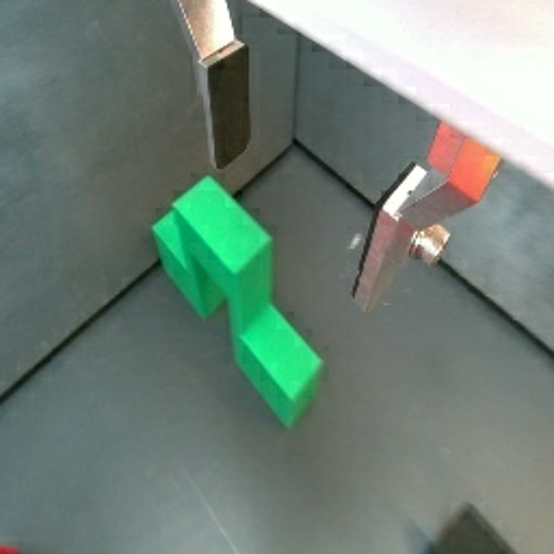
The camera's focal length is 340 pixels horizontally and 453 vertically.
- How far is point (102, 61) from where the picture was taken in millimetres? Don't use digits.
- Two hundred eighty-two millimetres.
- how far away is point (74, 53) from the camera in this shot
Measure in millimetres. Don't use digits.
- Two hundred seventy-one millimetres.
- Say the depth of point (133, 70). Measure in millimetres. Don't use digits.
- Two hundred ninety-five millimetres.
- How much distance separates the camera from point (27, 204) in millimetres? Don't use digits.
- Two hundred fifty-eight millimetres.
